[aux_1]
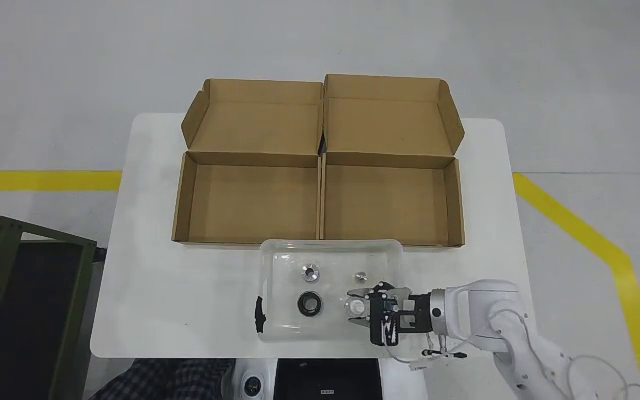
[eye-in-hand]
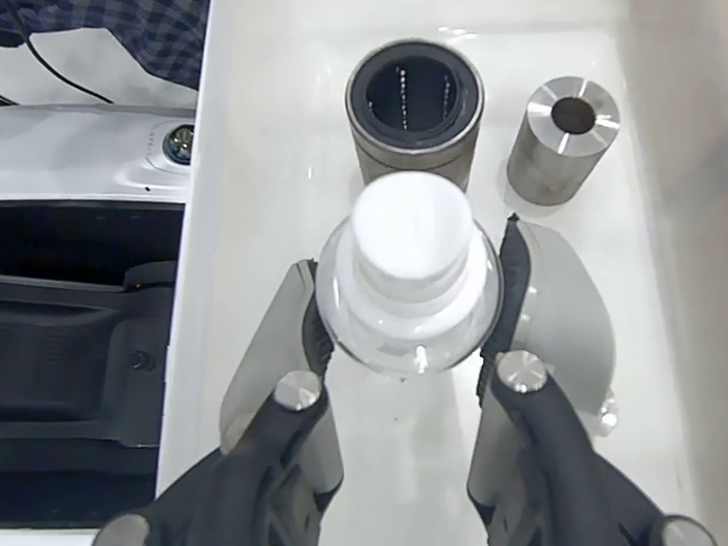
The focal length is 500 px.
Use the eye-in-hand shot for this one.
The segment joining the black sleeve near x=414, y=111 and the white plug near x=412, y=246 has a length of 14.1 cm.
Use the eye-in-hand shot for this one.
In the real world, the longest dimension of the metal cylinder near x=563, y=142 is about 6.1 cm.
